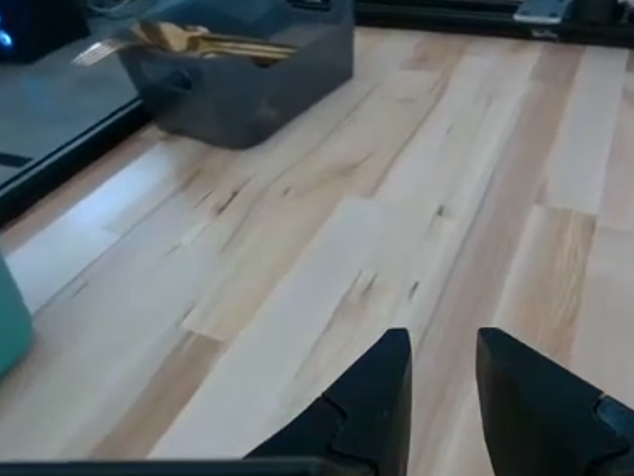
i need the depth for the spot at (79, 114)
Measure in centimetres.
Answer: 252.3 centimetres
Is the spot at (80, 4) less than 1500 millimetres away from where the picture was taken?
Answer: no
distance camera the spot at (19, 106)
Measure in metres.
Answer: 2.661 metres
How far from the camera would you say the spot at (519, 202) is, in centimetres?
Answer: 36.3 centimetres
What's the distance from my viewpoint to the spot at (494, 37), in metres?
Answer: 0.588 metres
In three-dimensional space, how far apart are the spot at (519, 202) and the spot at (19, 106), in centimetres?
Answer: 278.4 centimetres
